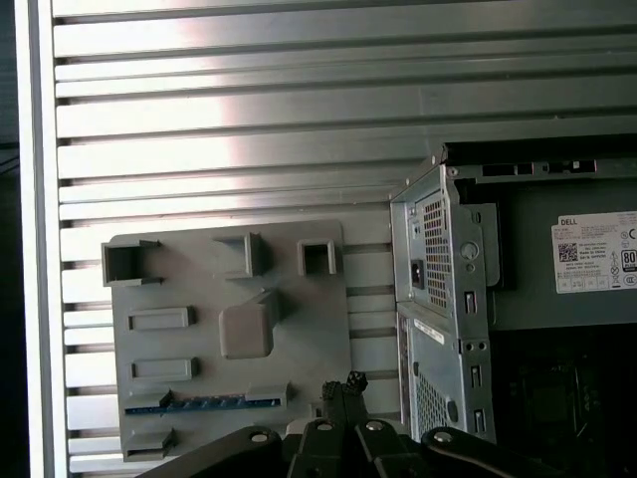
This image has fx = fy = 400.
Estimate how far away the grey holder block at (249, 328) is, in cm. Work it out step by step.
Real span ≈ 3.2 cm
Endpoints: (248, 301), (251, 357)
Apparent span = √((251 − 248)² + (357 − 301)²) = 56 px
Depth = focal length × real span / apparent span = 400 × 3.2 / 56 = 22.9 cm
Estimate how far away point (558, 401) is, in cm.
34.6
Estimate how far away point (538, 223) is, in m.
0.215
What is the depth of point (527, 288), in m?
0.214
